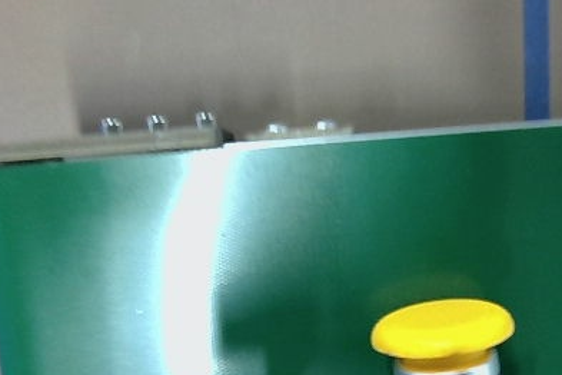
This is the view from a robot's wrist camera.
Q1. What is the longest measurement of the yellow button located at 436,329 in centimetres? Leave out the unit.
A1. 4.4

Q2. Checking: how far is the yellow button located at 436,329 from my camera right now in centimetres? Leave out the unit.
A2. 20.0

